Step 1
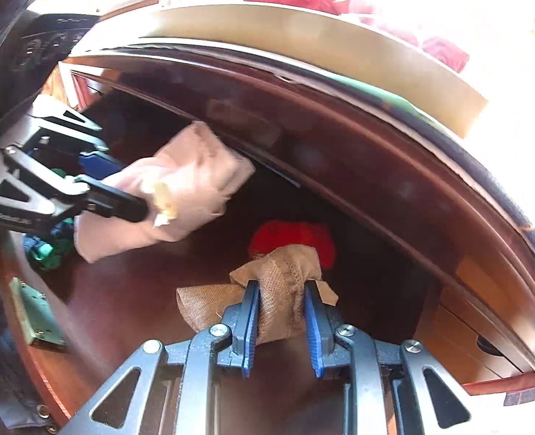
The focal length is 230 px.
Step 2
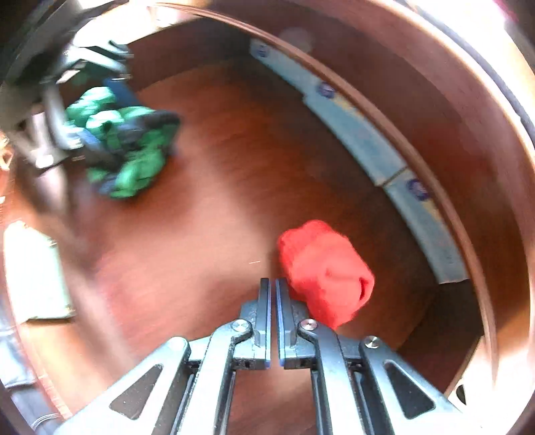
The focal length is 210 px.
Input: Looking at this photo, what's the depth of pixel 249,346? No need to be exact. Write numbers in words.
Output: Seven centimetres.
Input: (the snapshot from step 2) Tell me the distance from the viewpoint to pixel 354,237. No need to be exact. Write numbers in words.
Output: Eighteen centimetres.
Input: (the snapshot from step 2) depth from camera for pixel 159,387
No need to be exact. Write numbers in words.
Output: Four centimetres.
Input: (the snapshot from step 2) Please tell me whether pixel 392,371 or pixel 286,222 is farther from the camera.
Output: Pixel 286,222.
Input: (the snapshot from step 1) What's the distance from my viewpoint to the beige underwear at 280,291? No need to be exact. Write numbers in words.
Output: Ten centimetres.
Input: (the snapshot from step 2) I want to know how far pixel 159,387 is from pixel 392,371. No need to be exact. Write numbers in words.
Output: Eight centimetres.
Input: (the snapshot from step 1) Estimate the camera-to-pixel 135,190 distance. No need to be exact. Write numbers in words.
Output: Twelve centimetres.
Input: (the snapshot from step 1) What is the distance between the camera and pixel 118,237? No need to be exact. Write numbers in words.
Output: Thirteen centimetres.
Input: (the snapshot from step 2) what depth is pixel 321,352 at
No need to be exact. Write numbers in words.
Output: Six centimetres.
